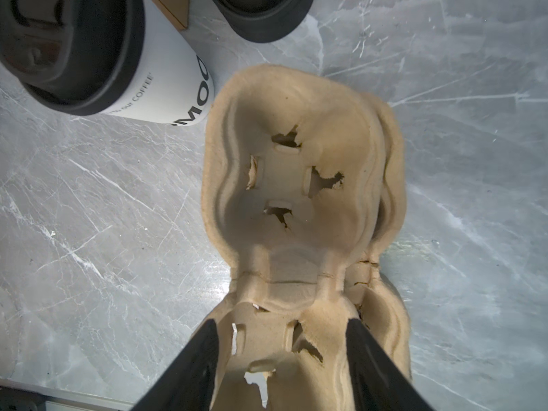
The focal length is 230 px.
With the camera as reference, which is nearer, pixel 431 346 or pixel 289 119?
pixel 289 119

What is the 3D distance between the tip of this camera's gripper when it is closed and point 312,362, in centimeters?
7.9

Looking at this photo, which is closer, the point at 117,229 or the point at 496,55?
the point at 496,55

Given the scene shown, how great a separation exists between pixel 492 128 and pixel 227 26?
242 millimetres

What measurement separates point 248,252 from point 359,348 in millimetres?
68

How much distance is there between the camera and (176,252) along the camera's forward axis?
0.839 feet

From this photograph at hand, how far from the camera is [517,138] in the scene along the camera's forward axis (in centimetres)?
17.0

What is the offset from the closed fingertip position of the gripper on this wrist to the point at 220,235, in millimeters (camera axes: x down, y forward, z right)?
(-35, 21, -31)

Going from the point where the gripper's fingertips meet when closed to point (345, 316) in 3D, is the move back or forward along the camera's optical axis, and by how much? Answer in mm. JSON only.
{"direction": "forward", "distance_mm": 34}

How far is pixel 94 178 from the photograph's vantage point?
27.3 centimetres

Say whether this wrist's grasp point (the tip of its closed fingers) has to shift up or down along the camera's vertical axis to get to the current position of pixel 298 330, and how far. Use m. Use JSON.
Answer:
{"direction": "down", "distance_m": 0.034}

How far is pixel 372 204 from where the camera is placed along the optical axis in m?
0.14

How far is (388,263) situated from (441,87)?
0.14 m

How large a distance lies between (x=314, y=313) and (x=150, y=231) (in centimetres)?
20.1

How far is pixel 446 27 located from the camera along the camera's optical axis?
6.88 inches

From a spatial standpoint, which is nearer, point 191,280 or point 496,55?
point 496,55

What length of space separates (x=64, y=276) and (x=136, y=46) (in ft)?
1.00

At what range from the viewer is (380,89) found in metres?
0.19

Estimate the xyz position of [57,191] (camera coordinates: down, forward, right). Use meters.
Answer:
(-0.015, 0.289, -0.262)

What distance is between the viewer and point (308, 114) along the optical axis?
13.6 cm

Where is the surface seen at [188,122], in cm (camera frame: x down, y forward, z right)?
(-7.4, 22.1, -8.1)

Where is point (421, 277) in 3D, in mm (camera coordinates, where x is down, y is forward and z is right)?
(59, 198, 129)

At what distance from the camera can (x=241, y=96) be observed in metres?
0.11

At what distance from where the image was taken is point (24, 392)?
338 millimetres

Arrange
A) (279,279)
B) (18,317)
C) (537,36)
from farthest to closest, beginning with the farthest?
1. (18,317)
2. (537,36)
3. (279,279)

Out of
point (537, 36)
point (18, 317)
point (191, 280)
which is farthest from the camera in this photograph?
point (18, 317)

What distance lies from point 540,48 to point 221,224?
0.844 feet
